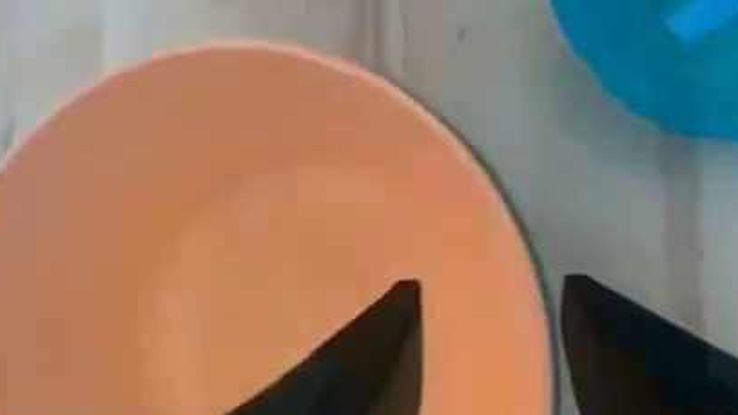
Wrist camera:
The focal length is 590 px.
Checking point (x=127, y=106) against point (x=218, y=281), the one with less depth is point (x=127, y=106).
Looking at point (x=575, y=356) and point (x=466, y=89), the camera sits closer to point (x=575, y=356).
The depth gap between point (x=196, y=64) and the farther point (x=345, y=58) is 6.0 cm.
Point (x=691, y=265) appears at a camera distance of 17.6 cm.
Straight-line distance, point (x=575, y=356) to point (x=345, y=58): 16.0 cm.
